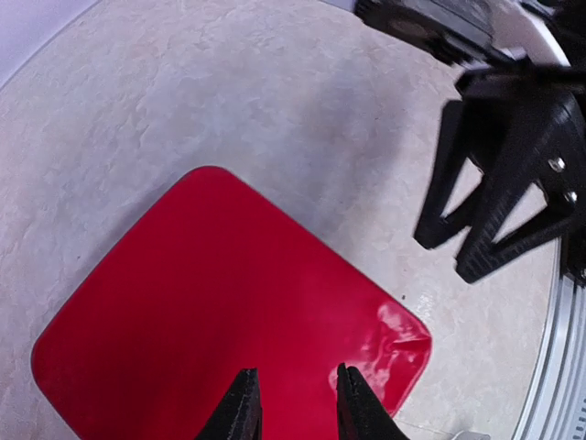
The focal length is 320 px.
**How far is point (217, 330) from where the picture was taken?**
It's about 163 millimetres away.

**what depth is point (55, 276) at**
That's 217 millimetres.

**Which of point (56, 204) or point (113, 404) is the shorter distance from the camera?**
The closer one is point (113, 404).

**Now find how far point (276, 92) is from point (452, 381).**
It comes to 314 millimetres.

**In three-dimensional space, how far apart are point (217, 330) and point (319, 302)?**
The distance is about 57 millimetres.

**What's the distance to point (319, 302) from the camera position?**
That's 173 millimetres.

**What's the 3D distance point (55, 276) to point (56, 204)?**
Best guess: 67 millimetres.

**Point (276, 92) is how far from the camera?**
It's 310 millimetres away.

